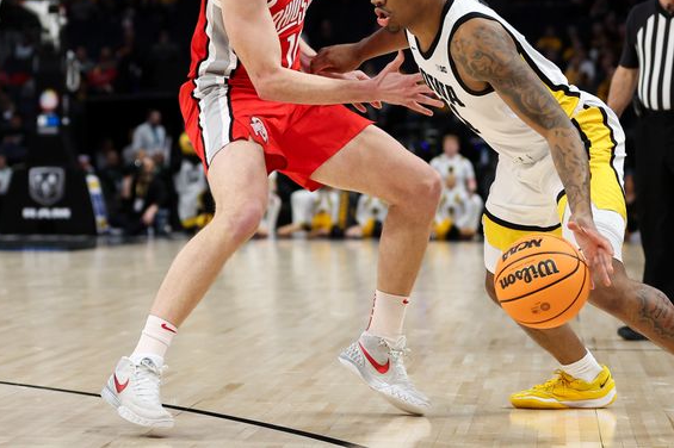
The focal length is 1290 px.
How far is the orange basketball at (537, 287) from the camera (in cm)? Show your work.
Edges: (493, 281), (591, 281)
Real span ≈ 29.6 cm
Apparent span = 591 − 493 = 98 px
Distance from the camera = focal length × real span ÷ apparent span = 1290 × 29.6 ÷ 98 = 389.6 cm
